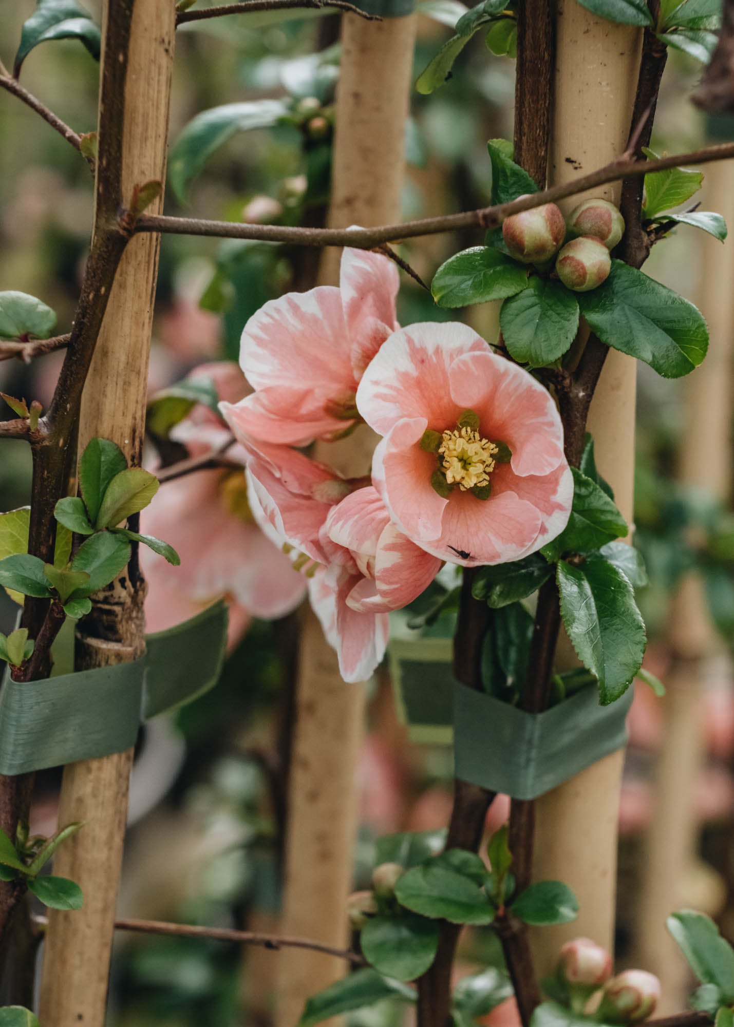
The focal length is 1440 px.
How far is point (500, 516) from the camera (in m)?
0.26
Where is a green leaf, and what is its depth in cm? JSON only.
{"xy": [602, 622], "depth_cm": 27.1}
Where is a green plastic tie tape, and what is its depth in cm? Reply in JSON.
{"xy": [531, 739], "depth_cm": 29.5}
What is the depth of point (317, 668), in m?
0.40
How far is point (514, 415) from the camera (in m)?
0.26
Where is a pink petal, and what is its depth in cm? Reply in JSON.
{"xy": [367, 302], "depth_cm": 27.5}
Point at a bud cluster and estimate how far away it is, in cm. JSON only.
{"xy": [572, 252], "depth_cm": 26.3}
